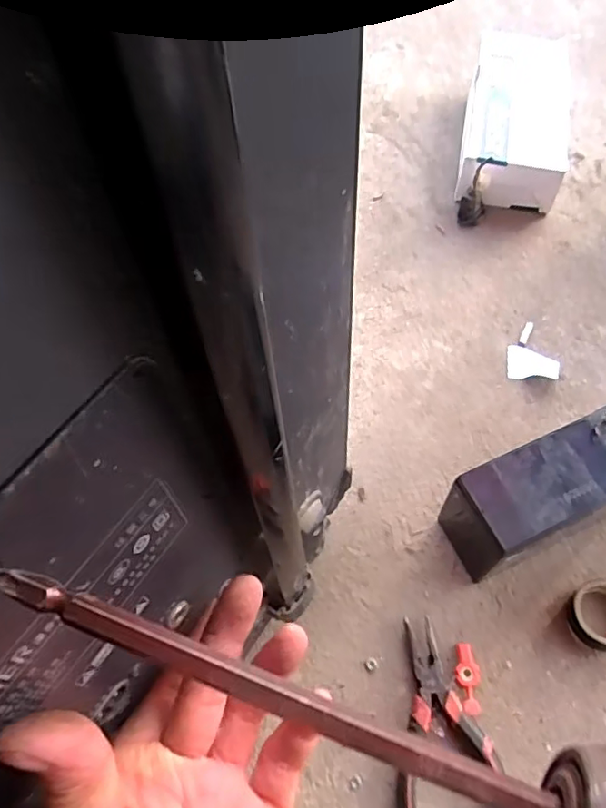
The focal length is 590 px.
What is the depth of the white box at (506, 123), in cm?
69.5
